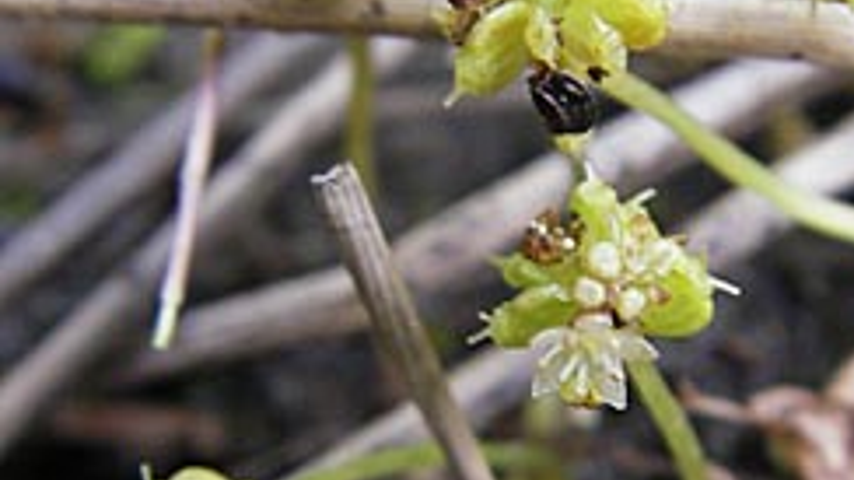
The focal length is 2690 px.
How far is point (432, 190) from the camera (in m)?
0.109
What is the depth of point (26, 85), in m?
0.114
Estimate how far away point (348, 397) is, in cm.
10.4
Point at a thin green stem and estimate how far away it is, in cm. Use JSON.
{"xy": [372, 474], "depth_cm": 9.0}
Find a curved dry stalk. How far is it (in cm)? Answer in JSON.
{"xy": [477, 222], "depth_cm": 9.7}
